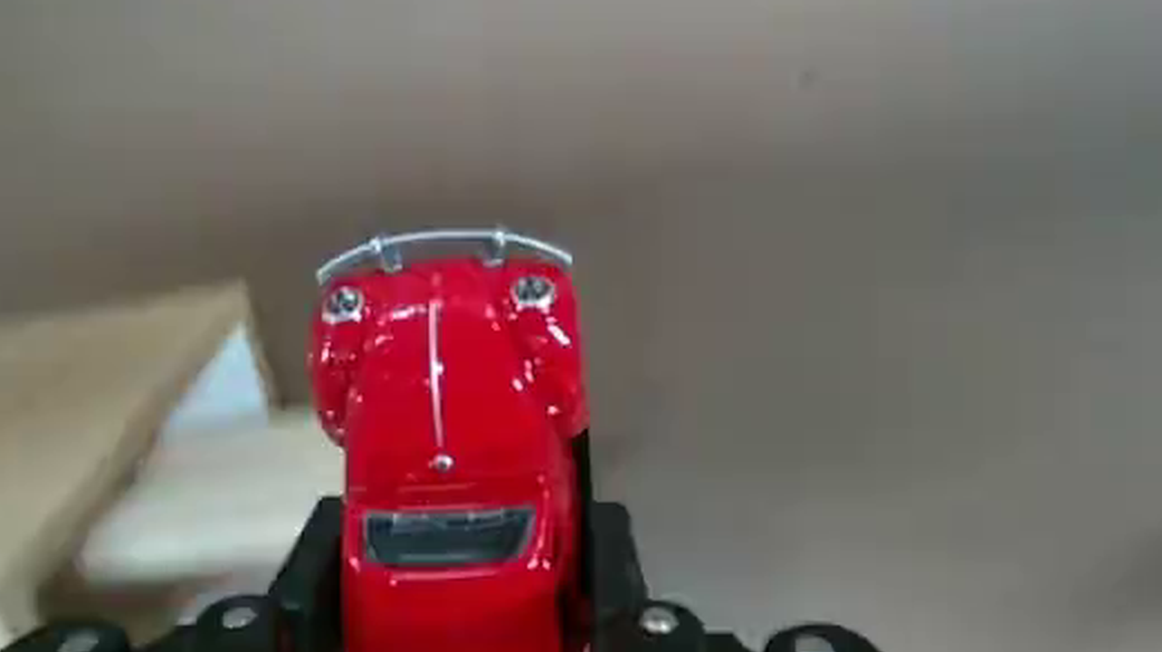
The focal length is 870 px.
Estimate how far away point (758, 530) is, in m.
0.437
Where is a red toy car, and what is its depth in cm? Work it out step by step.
Pixel: (445, 360)
Edge pixels: (345, 522), (583, 498)
Span in the image = √((583 − 345)² + (522 − 498)²) = 239 px
Actual span ≈ 3.5 cm
Depth = focal length × actual span / span in the image = 870 × 3.5 / 239 = 12.7 cm
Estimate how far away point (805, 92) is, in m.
0.368
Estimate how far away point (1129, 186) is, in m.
0.380
